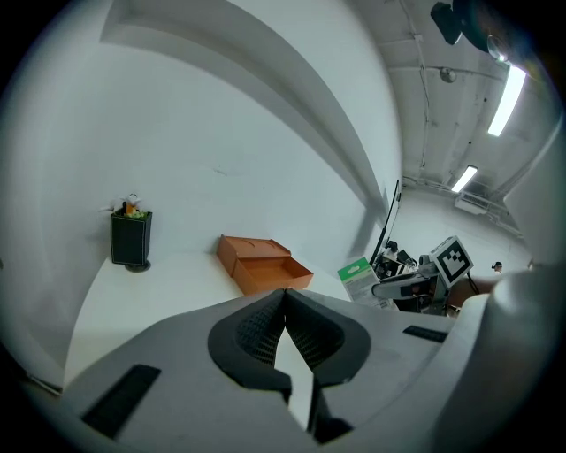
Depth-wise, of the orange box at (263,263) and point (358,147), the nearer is the orange box at (263,263).
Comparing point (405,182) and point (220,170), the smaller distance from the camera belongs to point (220,170).
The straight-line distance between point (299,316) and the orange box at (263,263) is 40.6 centimetres.
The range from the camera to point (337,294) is 47.0 centimetres.
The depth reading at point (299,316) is 8.6 centimetres.
